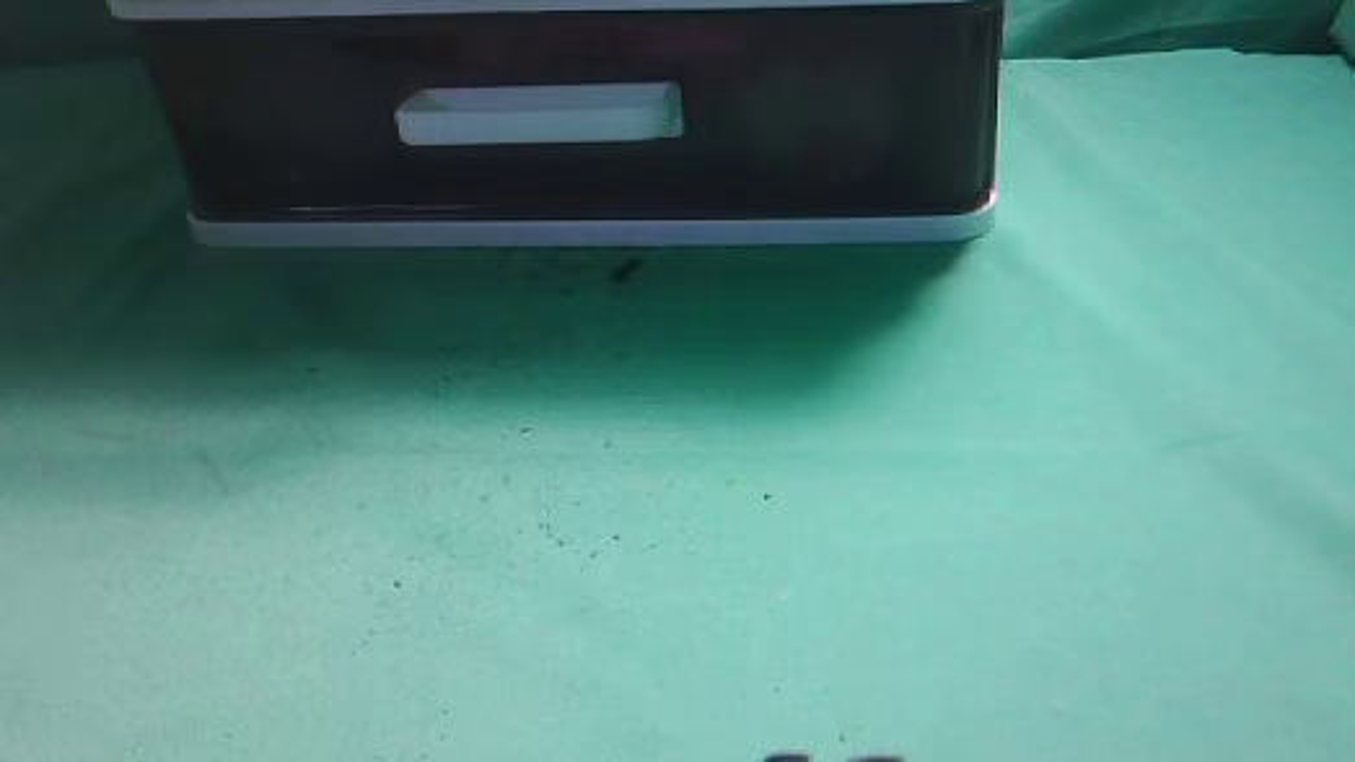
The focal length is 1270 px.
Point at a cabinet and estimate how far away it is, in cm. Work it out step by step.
Location: (975, 89)
Endpoints: (146, 68), (998, 68)
Size in pixels = 998 - 146 = 852 px
Physical size ≈ 32.0 cm
Depth = focal length * physical size / size in pixels = 1270 * 32.0 / 852 = 47.7 cm
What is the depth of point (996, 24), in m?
0.454
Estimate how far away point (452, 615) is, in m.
0.333
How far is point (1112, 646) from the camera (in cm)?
31.0
